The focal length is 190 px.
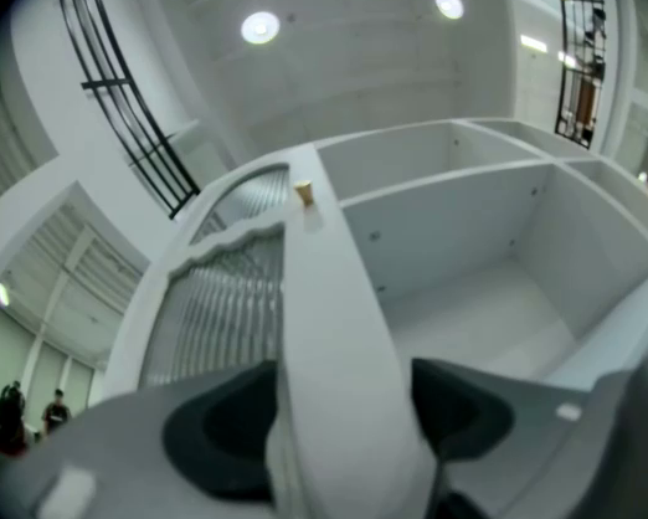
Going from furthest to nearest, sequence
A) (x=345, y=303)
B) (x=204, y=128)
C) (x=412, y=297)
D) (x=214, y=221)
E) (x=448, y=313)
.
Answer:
(x=204, y=128), (x=412, y=297), (x=448, y=313), (x=214, y=221), (x=345, y=303)

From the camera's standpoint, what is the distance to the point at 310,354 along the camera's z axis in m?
0.101

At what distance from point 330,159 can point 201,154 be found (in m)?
3.942

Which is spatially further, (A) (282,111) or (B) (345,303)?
(A) (282,111)

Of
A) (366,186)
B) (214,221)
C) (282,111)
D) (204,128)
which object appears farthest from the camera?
(282,111)

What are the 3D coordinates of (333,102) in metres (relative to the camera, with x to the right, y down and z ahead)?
(0.120, -3.318, 3.331)

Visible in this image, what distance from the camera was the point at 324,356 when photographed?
3.45 inches

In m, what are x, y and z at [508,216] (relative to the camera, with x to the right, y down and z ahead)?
(0.320, -0.082, 0.237)

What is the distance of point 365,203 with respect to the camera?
0.204 metres

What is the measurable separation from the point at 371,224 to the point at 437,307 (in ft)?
0.746

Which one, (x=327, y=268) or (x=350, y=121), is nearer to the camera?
(x=327, y=268)

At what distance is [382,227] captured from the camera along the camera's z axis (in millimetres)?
229

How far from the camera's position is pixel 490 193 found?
20.4 cm

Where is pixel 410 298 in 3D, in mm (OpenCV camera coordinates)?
(171, 78, 343)

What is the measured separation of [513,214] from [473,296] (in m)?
0.175

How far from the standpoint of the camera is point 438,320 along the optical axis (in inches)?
11.69

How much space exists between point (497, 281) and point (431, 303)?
0.161 meters

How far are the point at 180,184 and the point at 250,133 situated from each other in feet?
8.598

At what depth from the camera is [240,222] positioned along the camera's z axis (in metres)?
0.222

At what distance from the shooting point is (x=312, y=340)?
105mm

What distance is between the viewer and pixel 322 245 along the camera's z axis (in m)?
0.150

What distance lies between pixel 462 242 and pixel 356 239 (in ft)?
0.638

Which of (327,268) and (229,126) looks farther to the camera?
(229,126)
